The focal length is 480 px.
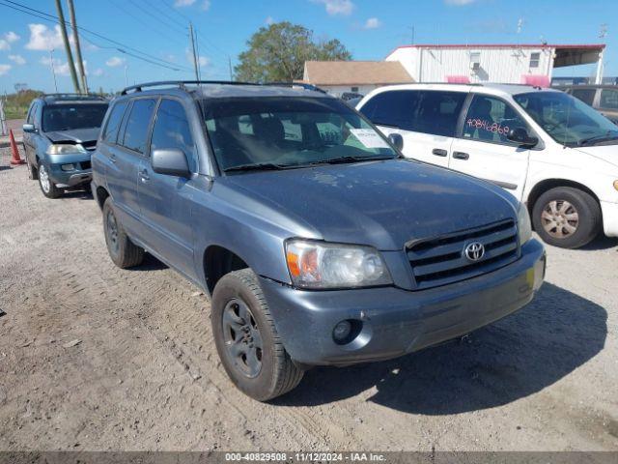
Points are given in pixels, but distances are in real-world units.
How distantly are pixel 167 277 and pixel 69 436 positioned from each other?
2.33 meters

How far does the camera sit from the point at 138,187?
406 centimetres

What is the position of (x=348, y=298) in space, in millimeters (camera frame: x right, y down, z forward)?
(189, 320, 2320)

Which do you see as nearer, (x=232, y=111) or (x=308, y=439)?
(x=308, y=439)

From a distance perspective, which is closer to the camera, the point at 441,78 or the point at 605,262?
the point at 605,262

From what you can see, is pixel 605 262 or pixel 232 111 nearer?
pixel 232 111

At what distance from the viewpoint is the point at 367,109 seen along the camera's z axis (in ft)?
25.0

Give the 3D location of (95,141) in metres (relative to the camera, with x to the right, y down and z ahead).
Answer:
(-3.82, -1.61, 8.57)

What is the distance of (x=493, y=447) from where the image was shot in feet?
8.23

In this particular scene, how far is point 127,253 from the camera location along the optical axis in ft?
16.3

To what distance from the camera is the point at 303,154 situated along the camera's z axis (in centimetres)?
346

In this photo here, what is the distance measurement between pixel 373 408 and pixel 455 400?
1.65 feet

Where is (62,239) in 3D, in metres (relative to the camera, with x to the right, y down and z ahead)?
(-3.31, 0.10, 6.43)

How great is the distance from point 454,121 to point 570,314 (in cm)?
329

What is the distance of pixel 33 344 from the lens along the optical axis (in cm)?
369

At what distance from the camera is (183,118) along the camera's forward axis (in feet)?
11.5

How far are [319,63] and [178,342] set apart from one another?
5118 centimetres

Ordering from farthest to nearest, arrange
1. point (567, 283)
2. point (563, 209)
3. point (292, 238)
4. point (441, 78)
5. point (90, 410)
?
1. point (441, 78)
2. point (563, 209)
3. point (567, 283)
4. point (90, 410)
5. point (292, 238)

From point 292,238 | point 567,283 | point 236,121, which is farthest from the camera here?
point 567,283

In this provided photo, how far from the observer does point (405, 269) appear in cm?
240

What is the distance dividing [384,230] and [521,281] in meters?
0.94

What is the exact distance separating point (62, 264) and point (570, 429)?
16.9ft

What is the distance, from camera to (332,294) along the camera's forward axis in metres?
2.34
